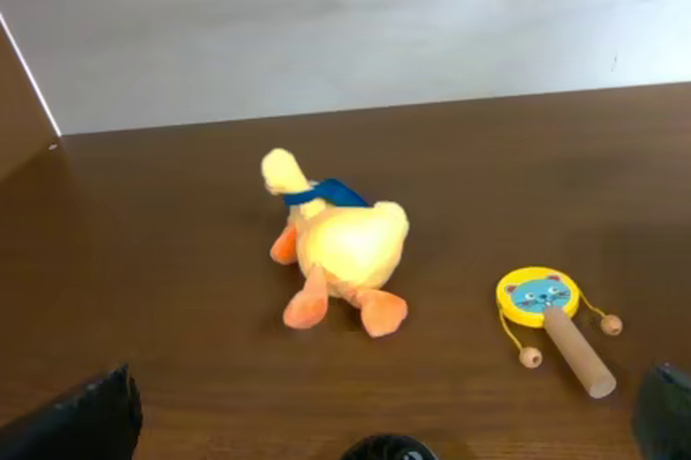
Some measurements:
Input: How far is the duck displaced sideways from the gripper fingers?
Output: 0.034 m left
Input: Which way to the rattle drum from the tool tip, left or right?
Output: right
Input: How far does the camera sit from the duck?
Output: around 0.333 m
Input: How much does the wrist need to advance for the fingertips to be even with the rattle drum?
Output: around 0.180 m
